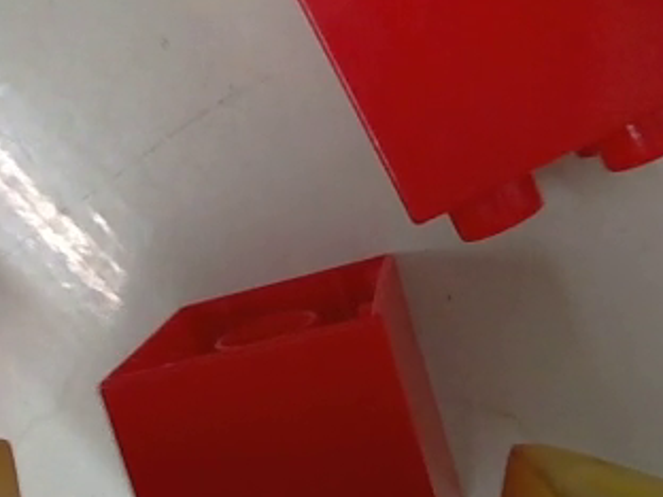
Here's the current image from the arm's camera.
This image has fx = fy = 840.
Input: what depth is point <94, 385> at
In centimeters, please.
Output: 12 centimeters
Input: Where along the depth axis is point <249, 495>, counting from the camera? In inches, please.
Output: 3 inches
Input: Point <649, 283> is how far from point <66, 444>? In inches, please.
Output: 3 inches
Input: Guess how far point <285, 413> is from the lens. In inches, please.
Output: 3 inches
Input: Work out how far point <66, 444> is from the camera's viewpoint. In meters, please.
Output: 0.13 meters
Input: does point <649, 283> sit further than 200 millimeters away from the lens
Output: no
